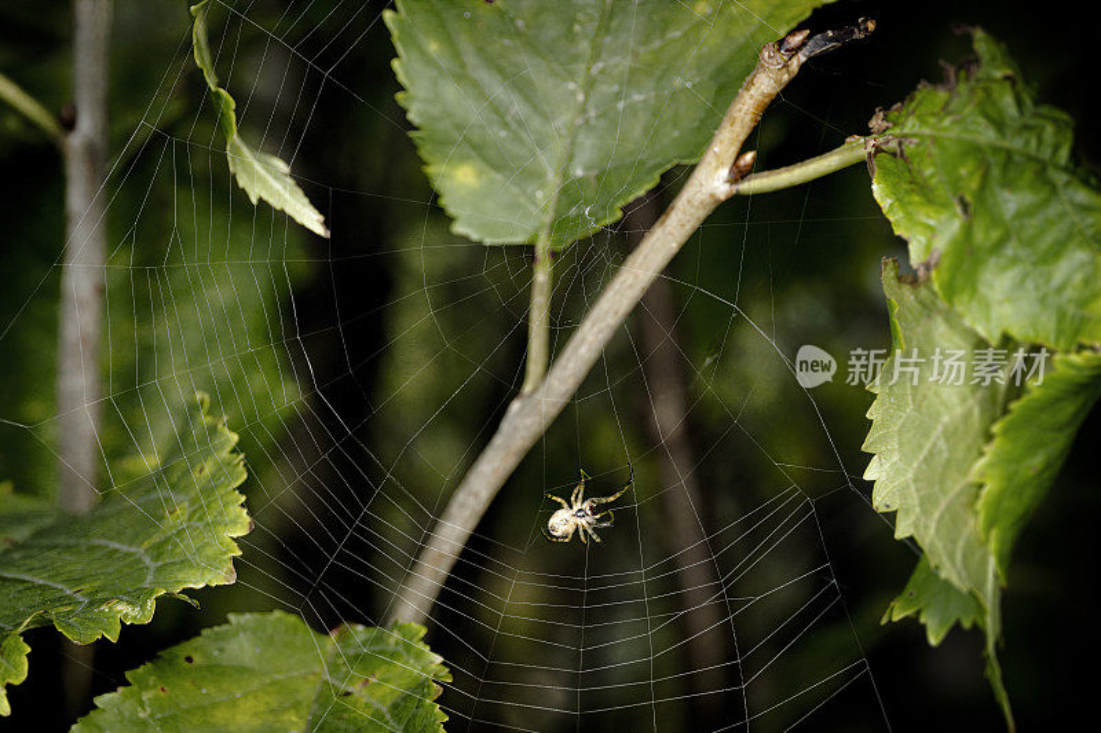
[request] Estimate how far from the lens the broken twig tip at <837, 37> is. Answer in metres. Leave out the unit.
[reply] 0.092
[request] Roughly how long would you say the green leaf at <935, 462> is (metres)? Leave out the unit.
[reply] 0.055
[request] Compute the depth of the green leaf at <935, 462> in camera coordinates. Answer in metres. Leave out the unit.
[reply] 0.097
